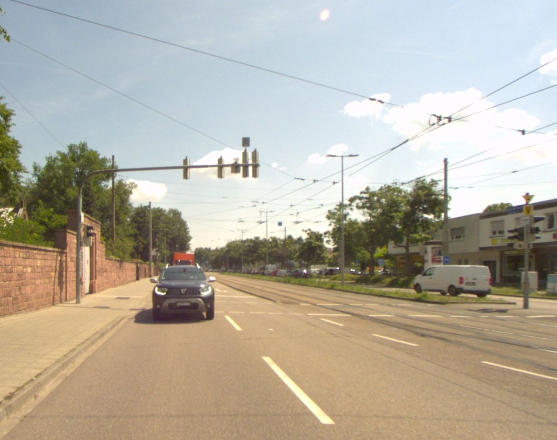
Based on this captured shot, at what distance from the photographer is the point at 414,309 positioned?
62.1ft

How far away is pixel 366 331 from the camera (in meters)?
11.8

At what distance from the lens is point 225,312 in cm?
1430

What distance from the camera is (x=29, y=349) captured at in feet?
21.2

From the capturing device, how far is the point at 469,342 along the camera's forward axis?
422 inches

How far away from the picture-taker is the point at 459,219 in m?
49.3

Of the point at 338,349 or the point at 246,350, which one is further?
the point at 338,349

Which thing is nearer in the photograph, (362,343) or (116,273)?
(362,343)

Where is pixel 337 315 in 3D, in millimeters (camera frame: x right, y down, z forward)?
(1931, 3486, 15674)

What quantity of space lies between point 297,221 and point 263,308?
2022cm

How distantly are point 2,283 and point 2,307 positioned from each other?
664mm

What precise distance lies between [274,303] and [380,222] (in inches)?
1181

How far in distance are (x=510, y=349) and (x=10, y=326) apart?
11191 millimetres

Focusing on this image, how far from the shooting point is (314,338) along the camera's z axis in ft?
32.2

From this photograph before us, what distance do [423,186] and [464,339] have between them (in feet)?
118

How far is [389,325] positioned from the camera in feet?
43.4

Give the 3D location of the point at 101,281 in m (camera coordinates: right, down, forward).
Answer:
(-9.93, 3.35, 21.39)

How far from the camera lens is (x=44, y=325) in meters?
9.27

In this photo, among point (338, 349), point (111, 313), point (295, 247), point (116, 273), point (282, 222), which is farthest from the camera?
point (295, 247)

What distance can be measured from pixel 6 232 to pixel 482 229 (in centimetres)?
4334

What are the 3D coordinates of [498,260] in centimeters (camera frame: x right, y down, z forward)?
(2025, 429, 4643)

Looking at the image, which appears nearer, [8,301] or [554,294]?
[8,301]

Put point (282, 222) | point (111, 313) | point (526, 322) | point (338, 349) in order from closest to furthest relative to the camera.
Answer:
point (338, 349) < point (111, 313) < point (526, 322) < point (282, 222)
